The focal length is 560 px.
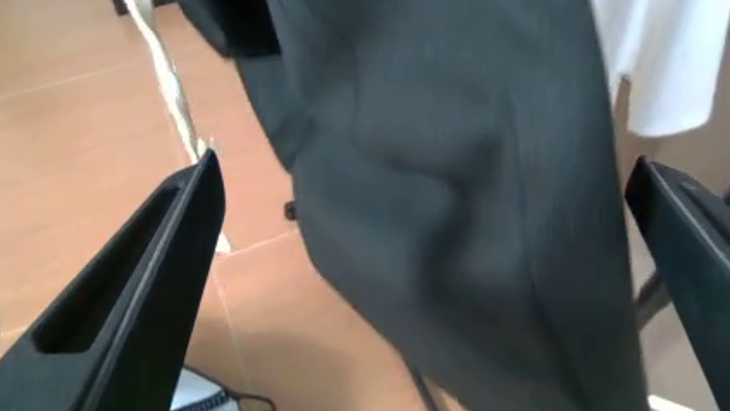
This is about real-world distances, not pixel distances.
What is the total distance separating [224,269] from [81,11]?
1190 millimetres

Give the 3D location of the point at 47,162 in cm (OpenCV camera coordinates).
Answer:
(-85.9, -11.8, 151.4)

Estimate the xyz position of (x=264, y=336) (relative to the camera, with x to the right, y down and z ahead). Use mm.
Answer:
(-217, 286, 1217)

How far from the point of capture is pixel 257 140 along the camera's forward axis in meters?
1.54

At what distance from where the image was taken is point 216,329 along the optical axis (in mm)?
1227

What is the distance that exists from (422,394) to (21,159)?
1240 millimetres

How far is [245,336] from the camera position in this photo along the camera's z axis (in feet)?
4.00

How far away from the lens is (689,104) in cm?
58.0

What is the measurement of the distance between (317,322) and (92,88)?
1042mm

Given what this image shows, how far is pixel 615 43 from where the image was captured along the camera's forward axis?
584 mm

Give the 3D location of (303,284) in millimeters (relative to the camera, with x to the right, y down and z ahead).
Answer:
(-138, 183, 1286)

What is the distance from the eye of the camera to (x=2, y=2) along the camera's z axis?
193.6cm

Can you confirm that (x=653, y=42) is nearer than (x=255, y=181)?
Yes

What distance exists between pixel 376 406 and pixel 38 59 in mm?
1507

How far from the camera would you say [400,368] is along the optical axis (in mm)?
1169

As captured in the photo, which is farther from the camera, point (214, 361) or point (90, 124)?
point (90, 124)

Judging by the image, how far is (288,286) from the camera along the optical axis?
128.5cm

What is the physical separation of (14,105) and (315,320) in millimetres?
1151

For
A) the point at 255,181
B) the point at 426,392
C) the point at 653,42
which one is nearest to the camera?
the point at 653,42

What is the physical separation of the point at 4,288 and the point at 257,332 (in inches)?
24.10

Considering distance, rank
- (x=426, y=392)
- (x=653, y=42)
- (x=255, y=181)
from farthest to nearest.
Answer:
1. (x=255, y=181)
2. (x=426, y=392)
3. (x=653, y=42)

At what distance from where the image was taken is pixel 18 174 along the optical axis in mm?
1492

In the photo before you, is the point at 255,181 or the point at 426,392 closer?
the point at 426,392
